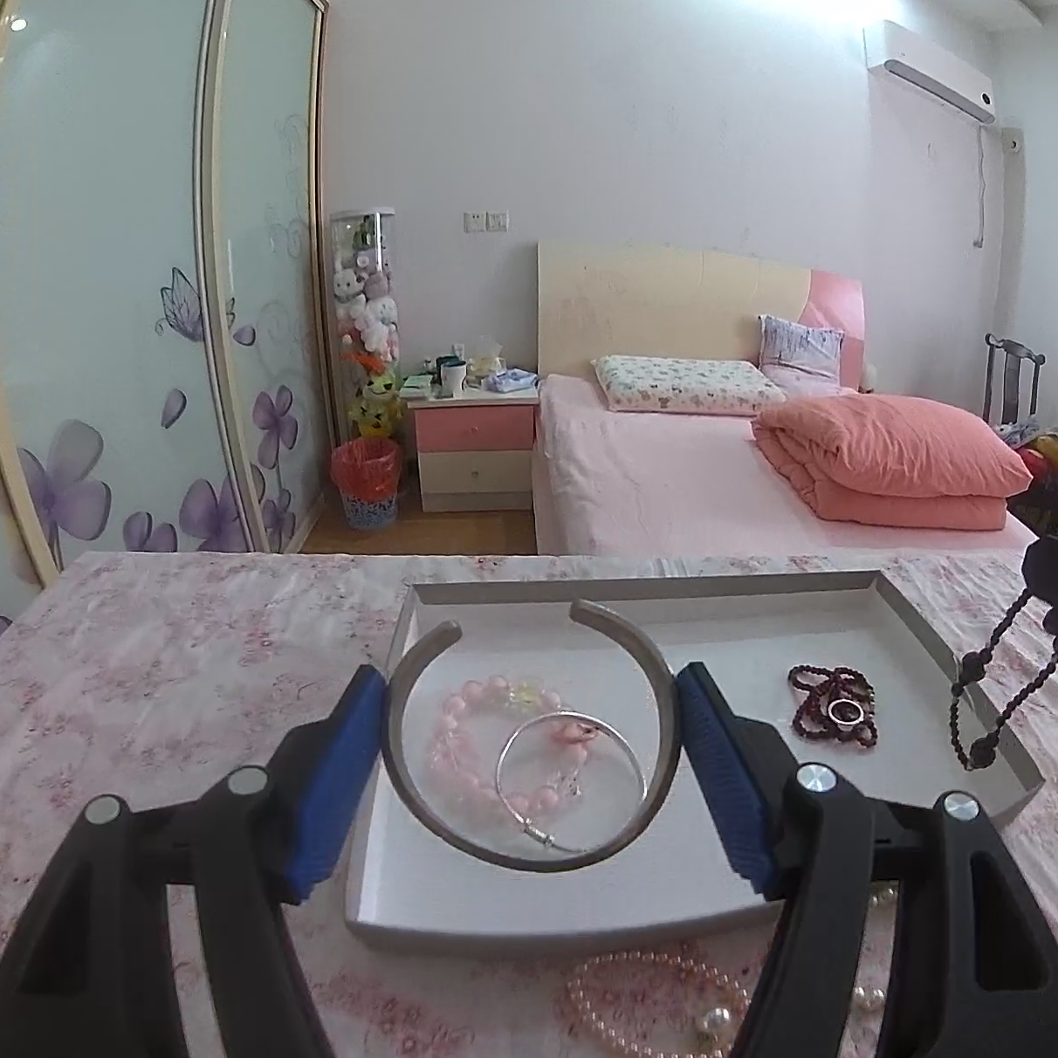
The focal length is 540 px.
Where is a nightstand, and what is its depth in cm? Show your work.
Location: (474, 443)
Edge pixels: (471, 389), (474, 510)
Span in the image = √((474 − 471)² + (510 − 389)²) = 121 px
Real span ≈ 45.9 cm
Distance from the camera = focal length × real span / span in the image = 540 × 45.9 / 121 = 204.8 cm
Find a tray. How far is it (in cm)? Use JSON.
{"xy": [415, 891], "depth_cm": 18.0}
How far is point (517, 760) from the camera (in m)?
0.239
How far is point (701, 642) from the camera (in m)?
0.316
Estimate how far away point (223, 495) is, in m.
1.314
